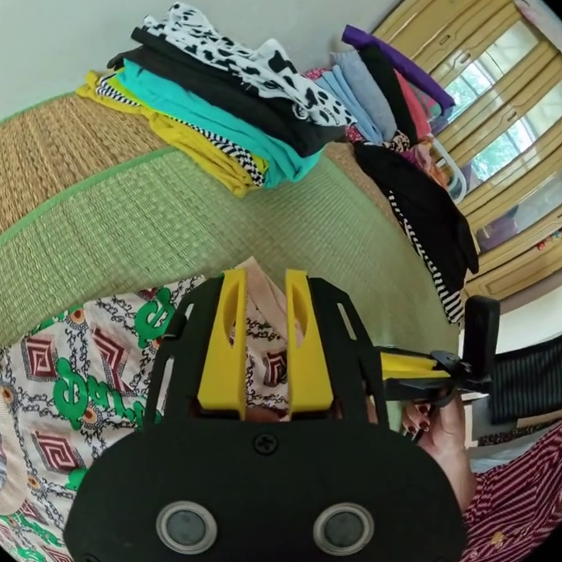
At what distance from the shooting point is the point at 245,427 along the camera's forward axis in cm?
5.0

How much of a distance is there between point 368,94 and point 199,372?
0.891 metres

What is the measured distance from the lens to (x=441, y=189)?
1.843 feet

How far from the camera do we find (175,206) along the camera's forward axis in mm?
236

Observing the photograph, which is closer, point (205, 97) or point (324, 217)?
point (205, 97)

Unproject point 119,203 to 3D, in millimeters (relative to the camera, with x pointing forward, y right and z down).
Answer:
(198, -184, -89)

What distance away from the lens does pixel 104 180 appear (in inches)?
7.64

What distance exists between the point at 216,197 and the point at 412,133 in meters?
0.829

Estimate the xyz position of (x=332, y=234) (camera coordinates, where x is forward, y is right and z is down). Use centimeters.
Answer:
(37.2, 9.1, -8.0)

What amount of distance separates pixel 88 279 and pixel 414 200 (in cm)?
76.1

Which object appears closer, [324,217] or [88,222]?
[88,222]

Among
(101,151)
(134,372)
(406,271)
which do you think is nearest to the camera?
(134,372)

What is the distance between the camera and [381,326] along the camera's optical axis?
0.345 meters

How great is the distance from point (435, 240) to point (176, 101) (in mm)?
712

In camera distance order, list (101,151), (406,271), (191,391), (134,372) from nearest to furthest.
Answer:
(191,391) < (134,372) < (101,151) < (406,271)

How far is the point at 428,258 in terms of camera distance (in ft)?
1.805

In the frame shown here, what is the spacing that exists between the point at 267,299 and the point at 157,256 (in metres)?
0.132

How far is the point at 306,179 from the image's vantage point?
1.321ft

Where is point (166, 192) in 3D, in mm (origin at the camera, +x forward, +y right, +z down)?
(237, -143, -112)

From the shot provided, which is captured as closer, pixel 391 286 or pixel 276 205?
pixel 276 205

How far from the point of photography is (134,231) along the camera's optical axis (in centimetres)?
19.9

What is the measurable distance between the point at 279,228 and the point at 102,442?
0.323m

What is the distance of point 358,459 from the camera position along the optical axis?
0.143 feet
